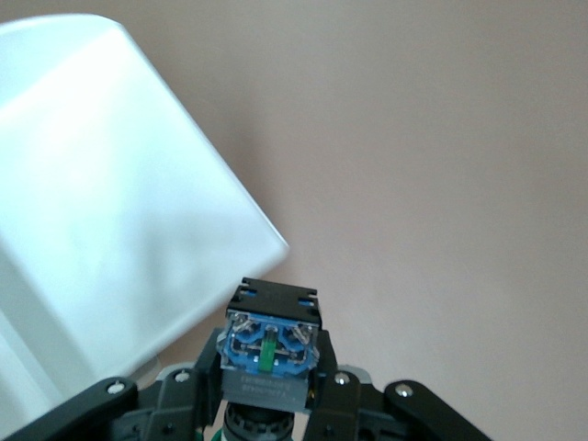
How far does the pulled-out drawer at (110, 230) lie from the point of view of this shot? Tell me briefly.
I'd say 30.6 centimeters.
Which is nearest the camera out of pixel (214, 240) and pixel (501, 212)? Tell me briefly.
Pretty sure it's pixel (214, 240).
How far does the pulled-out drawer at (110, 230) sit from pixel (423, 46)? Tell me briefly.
Just about 37.4 centimeters.
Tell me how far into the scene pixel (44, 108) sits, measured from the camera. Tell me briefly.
That's 31.7 centimeters.
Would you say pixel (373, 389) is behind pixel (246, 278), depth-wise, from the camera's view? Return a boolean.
False
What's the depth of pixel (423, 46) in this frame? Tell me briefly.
Pixel (423, 46) sits about 39.3 centimeters away.
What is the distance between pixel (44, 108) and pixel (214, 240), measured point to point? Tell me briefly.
That's roughly 19.8 centimeters.
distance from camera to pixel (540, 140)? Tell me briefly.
Roughly 37.9 centimeters.
